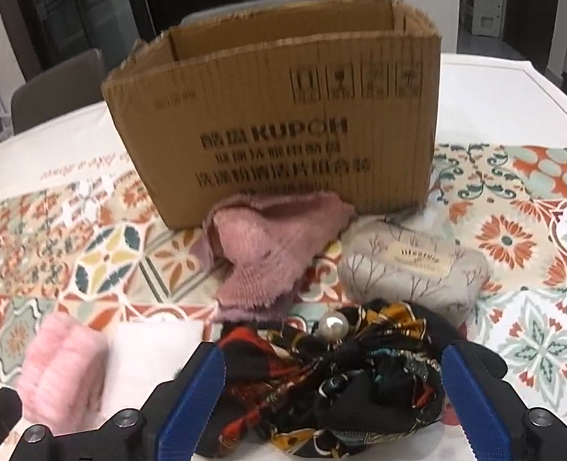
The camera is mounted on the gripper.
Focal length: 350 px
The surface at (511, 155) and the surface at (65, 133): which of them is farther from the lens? The surface at (65, 133)
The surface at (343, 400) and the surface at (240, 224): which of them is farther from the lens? The surface at (240, 224)
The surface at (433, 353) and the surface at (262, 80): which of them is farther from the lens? The surface at (262, 80)
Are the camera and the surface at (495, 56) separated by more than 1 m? Yes
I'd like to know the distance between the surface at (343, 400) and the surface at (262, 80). About 0.189 m
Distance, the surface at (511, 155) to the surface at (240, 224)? About 0.295 m
